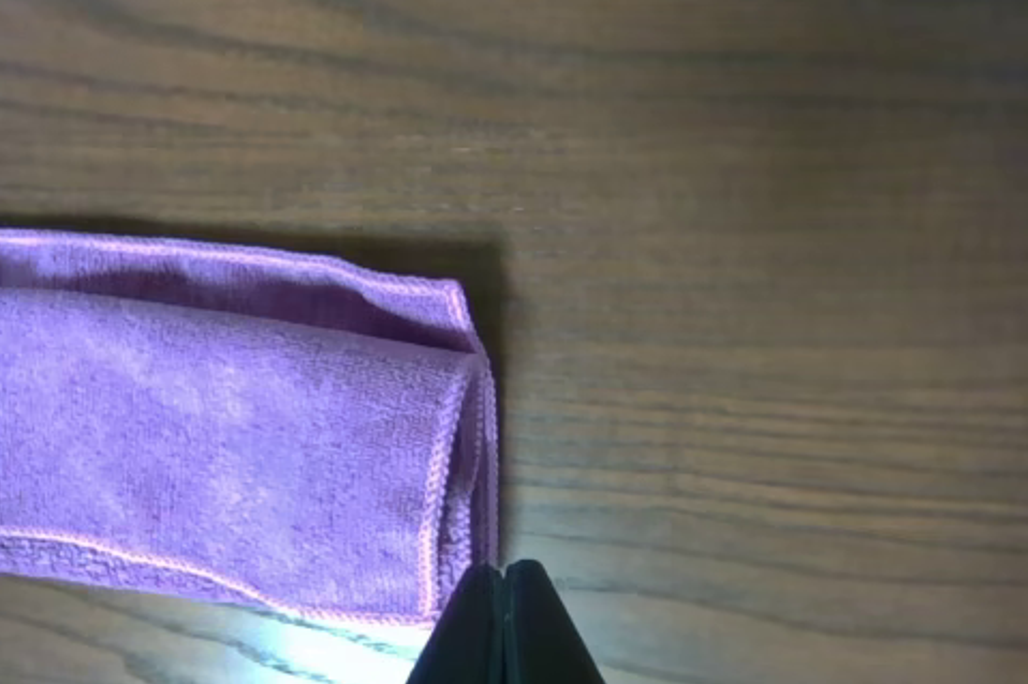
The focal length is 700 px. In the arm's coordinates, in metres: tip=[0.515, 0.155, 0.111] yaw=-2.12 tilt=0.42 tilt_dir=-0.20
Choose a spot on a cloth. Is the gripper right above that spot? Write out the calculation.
Cloth: pixel (172, 417)
Spot straight below the gripper: (554, 463)
Offset right in the picture ~ -0.114 m
Offset up in the picture ~ 0.014 m
Picture right, in the arm's axes = (cos(yaw), sin(yaw)) = (cos(-2.12), sin(-2.12)) = (-0.522, -0.853)
Picture up, in the arm's axes = (-sin(yaw), cos(yaw)) = (0.853, -0.522)
Move = offset right * picture right + offset up * picture up = -0.114 * (-0.522, -0.853) + 0.014 * (0.853, -0.522) = (0.071, 0.090) m
Target = tip + move = (0.515, 0.155) + (0.071, 0.090) = (0.586, 0.245) m
Distance to move = sqrt(0.071**2 + 0.090**2) = 0.115 m
Lined up (within 0.02 m)? 0.115 >= 0.02, so no
